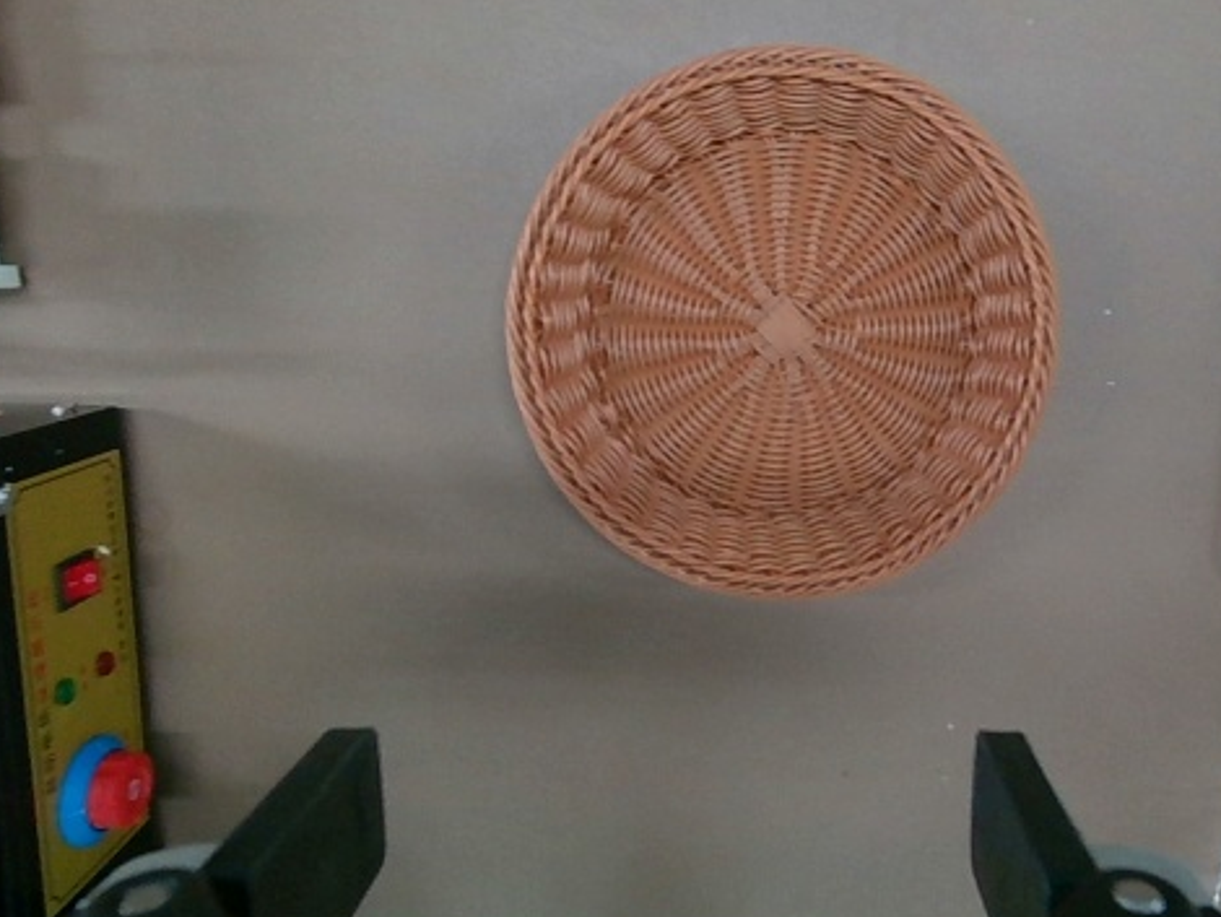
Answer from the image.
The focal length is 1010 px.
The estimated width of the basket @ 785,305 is 292 mm.
